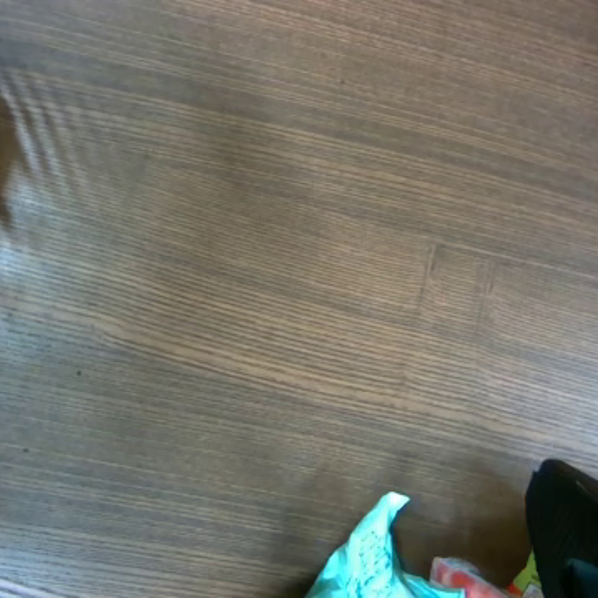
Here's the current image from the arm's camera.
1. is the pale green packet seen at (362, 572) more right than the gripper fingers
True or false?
true
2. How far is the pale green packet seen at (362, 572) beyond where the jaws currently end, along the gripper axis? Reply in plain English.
Along where the gripper points, the separation between its tips and the pale green packet seen at (362, 572) is 0.098 m.
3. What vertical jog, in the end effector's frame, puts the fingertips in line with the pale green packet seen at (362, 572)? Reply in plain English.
In the end effector's frame, the vertical correction needed to align with the pale green packet seen at (362, 572) is 0.151 m down.
